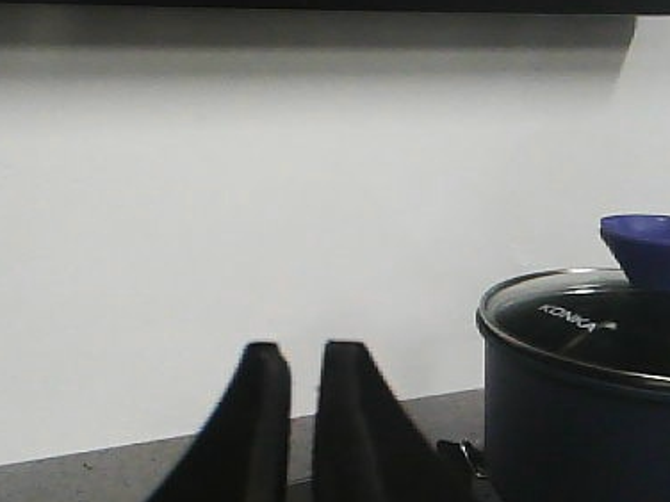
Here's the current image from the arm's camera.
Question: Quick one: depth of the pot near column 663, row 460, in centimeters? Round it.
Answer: It's roughly 37 cm from the lens.

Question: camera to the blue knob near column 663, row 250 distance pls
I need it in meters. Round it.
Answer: About 0.41 m.

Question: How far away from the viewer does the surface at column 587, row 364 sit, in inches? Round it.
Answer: Its depth is about 15 in.

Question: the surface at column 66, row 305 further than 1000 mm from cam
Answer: No

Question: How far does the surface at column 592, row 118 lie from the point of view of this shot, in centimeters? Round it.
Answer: Depth: 70 cm.

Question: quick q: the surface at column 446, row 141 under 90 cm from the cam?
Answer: Yes

